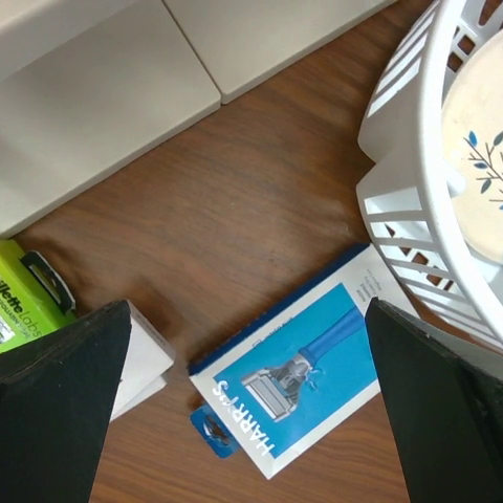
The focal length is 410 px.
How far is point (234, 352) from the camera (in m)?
0.336
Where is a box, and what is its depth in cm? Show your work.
Position in the image: (281, 385)
Opposite edges: (207, 439), (404, 294)
Span in the image = sqrt((404 - 207)**2 + (439 - 294)**2) = 245 px
Actual span ~ 21.1 cm
Distance = focal length * actual span / span in the image = 410 * 21.1 / 245 = 35.3 cm
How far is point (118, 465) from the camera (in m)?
0.359
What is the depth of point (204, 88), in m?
0.332
